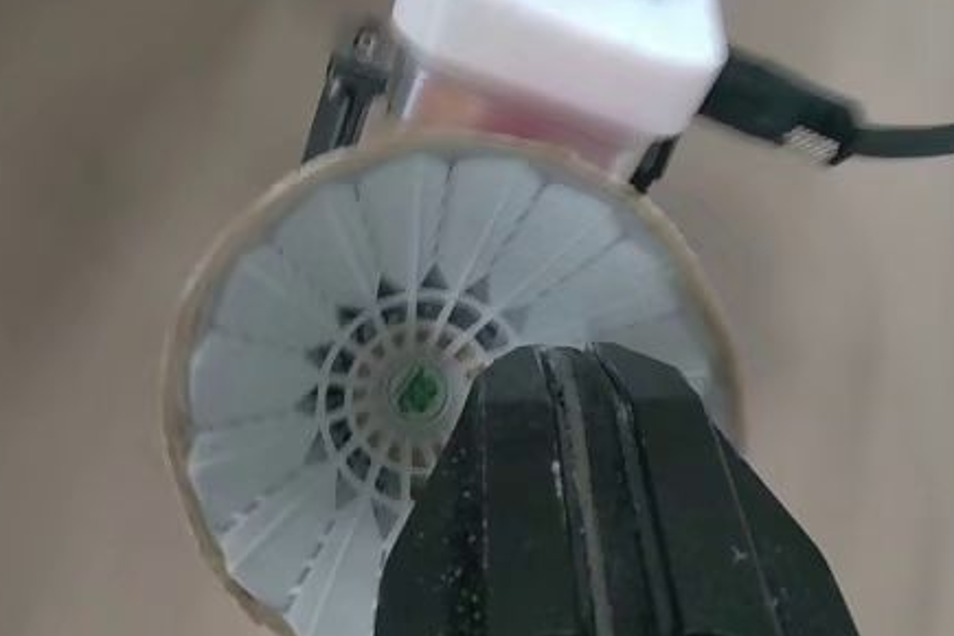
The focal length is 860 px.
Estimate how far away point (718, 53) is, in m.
0.108
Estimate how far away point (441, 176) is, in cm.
10.5
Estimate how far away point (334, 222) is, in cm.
10.3
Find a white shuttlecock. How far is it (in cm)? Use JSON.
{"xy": [345, 316], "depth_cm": 10.9}
